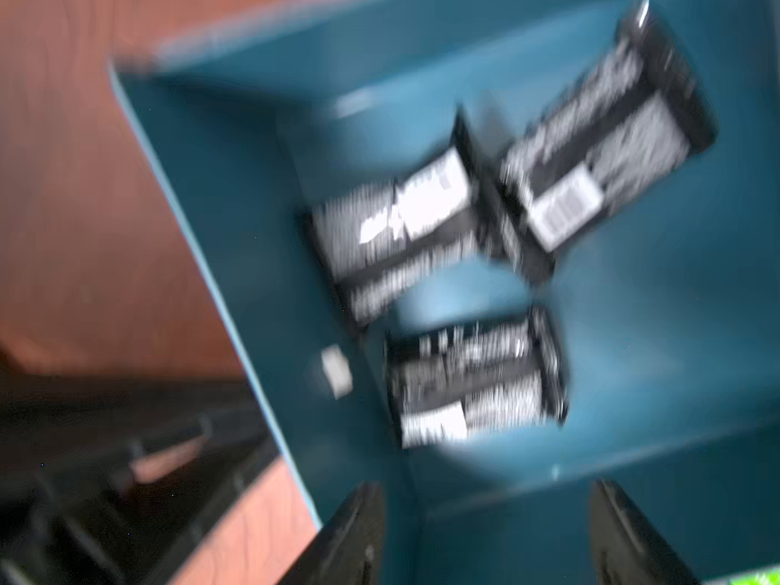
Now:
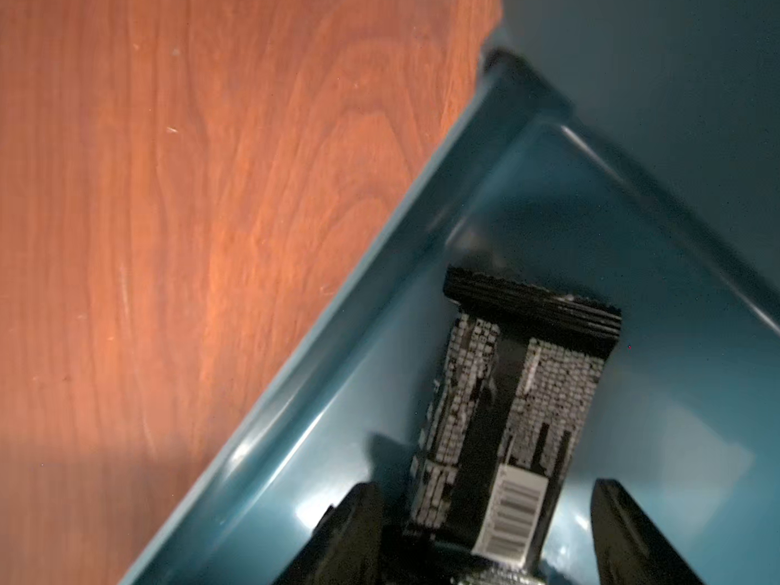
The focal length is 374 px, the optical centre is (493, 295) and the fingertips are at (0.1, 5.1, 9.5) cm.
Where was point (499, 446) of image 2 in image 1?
[591, 150]
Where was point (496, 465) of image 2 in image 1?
[579, 164]
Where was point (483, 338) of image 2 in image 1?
[628, 67]
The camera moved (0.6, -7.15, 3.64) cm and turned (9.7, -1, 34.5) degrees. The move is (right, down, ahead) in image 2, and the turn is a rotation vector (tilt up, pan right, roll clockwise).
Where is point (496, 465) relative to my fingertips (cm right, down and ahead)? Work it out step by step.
In image 1: (579, 164)
Lens distortion: small, but non-square pixels can throw off triangulation
Estimated depth: about 10.7 cm
Right of the camera: about 0.1 cm
Down from the camera: about 4.6 cm
Offset = (right, down, depth) - fingertips = (0.1, 4.6, 10.7) - (0.1, 5.1, 9.5) = (0.0, -0.5, 1.2) cm
Is that point where the fingertips would close? maybe
